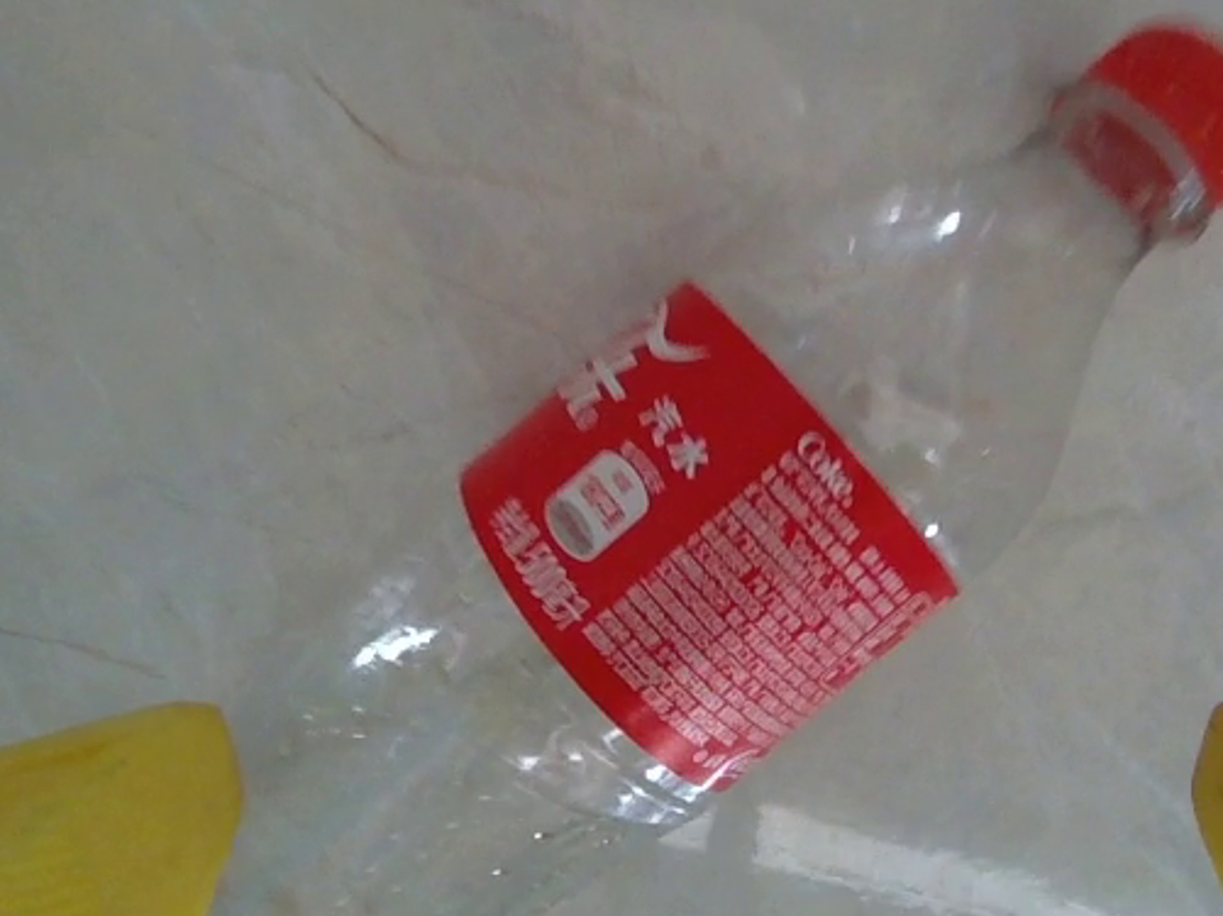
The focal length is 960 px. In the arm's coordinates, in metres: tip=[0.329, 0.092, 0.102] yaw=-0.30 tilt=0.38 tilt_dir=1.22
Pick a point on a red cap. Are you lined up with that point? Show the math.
Red cap: pixel (1187, 76)
Spot straight below the gripper: (710, 656)
Error right in the picture ≈ 0.071 m
Error up in the picture ≈ 0.076 m
Picture right, in the arm's axes = (cos(yaw), sin(yaw)) = (cos(-0.30), sin(-0.30)) = (0.955, -0.296)
Picture up, in the arm's axes = (-sin(yaw), cos(yaw)) = (0.296, 0.955)
Move = error right · picture right + error up · picture up = 0.071 · (0.955, -0.296) + 0.076 · (0.296, 0.955) = (0.090, 0.052) m
New position = tip + move = (0.329, 0.092) + (0.090, 0.052) = (0.419, 0.144) m
Length of the move = √(0.090² + 0.052²) = 0.104 m
Lined up (within 0.02 m)? 0.104 ≥ 0.02, so no
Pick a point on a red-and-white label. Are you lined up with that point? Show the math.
Red-and-white label: pixel (682, 528)
Spot straight below the gripper: (710, 656)
Error right in the picture ≈ -0.004 m
Error up in the picture ≈ 0.016 m
Picture right, in the arm's axes = (cos(yaw), sin(yaw)) = (cos(-0.30), sin(-0.30)) = (0.955, -0.296)
Picture up, in the arm's axes = (-sin(yaw), cos(yaw)) = (0.296, 0.955)
Move = error right · picture right + error up · picture up = -0.004 · (0.955, -0.296) + 0.016 · (0.296, 0.955) = (0.001, 0.016) m
New position = tip + move = (0.329, 0.092) + (0.001, 0.016) = (0.330, 0.108) m
Length of the move = √(0.001² + 0.016²) = 0.016 m
Lined up (within 0.02 m)? 0.016 < 0.02, so yes
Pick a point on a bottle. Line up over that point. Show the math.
Bottle: pixel (775, 475)
Spot straight below the gripper: (710, 656)
Error right in the picture ≈ 0.008 m
Error up in the picture ≈ 0.022 m
Picture right, in the arm's axes = (cos(yaw), sin(yaw)) = (cos(-0.30), sin(-0.30)) = (0.955, -0.296)
Picture up, in the arm's axes = (-sin(yaw), cos(yaw)) = (0.296, 0.955)
Move = error right · picture right + error up · picture up = 0.008 · (0.955, -0.296) + 0.022 · (0.296, 0.955) = (0.014, 0.019) m
New position = tip + move = (0.329, 0.092) + (0.014, 0.019) = (0.343, 0.111) m
Length of the move = √(0.014² + 0.019²) = 0.024 m
Lined up before the move (within 0.02 m)? 0.024 ≥ 0.02, so no
